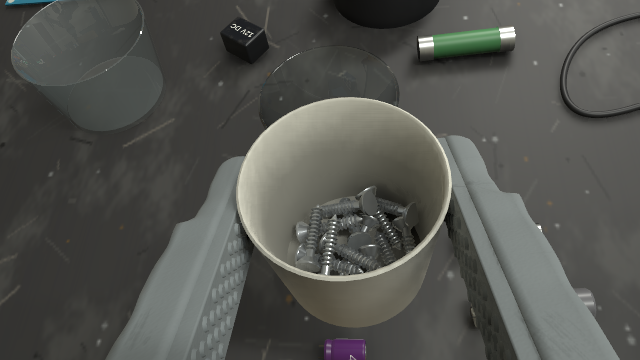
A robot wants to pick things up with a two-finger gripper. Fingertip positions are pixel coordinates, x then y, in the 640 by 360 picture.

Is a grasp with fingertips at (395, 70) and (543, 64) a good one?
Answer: No

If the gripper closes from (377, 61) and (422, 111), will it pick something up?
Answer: No

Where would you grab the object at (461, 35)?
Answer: [[460, 30], [468, 71]]

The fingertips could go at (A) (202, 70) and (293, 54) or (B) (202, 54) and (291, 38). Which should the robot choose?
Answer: B

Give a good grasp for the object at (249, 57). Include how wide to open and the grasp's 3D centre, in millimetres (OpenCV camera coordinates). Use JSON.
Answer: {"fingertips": [[225, 67], [268, 28]], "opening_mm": 40, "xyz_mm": [-46, -83, 353]}

